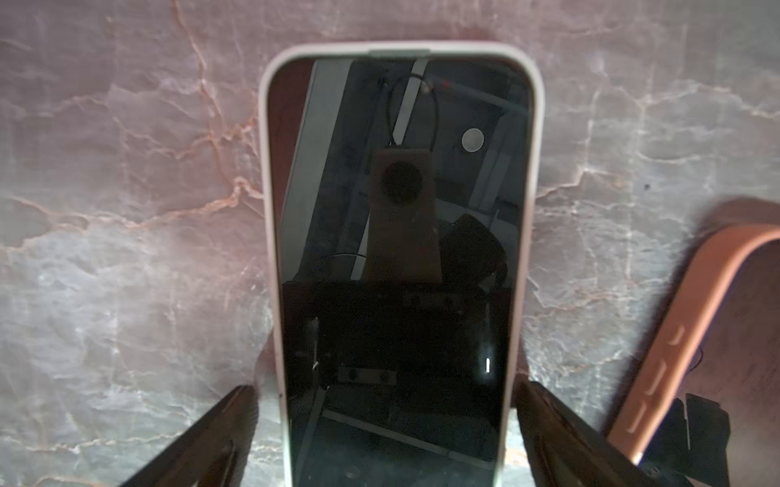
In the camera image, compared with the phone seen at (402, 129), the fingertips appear lower.
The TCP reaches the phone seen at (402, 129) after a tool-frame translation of 4 millimeters to the right, 80 millimeters up and 17 millimeters forward.
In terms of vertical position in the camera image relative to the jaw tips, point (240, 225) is further up.
